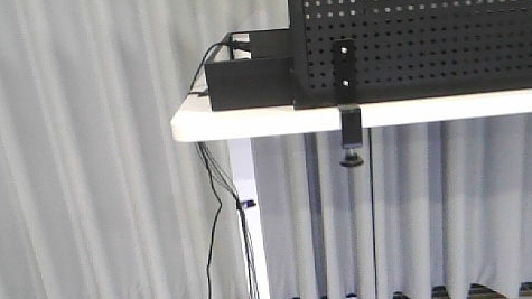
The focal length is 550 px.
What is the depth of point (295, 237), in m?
1.663
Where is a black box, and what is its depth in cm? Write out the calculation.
Pixel: (257, 81)
Endpoints: (206, 73), (292, 66)
Apparent span = √((292 - 206)² + (73 - 66)²) = 86 px
True span ≈ 12.7 cm
Depth = focal length × true span / apparent span = 550 × 12.7 / 86 = 81.2 cm
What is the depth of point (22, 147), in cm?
155.8
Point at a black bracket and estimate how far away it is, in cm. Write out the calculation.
Pixel: (344, 47)
Endpoints: (342, 39), (353, 166)
Apparent span = √((353 - 342)² + (166 - 39)²) = 127 px
True span ≈ 18.2 cm
Depth = focal length × true span / apparent span = 550 × 18.2 / 127 = 78.8 cm
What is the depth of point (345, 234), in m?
1.670
